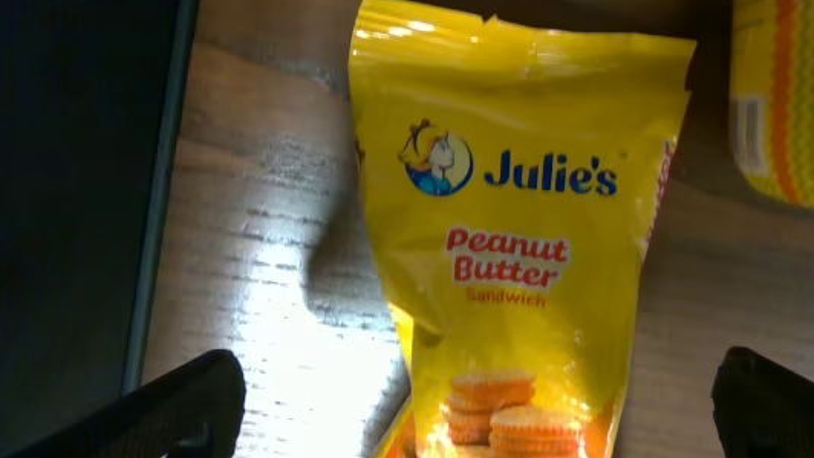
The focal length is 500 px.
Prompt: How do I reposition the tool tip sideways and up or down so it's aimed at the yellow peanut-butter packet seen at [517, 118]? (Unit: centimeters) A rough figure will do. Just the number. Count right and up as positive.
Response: (1, 5)

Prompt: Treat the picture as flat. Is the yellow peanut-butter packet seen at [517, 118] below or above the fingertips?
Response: above

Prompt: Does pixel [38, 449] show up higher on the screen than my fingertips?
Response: no

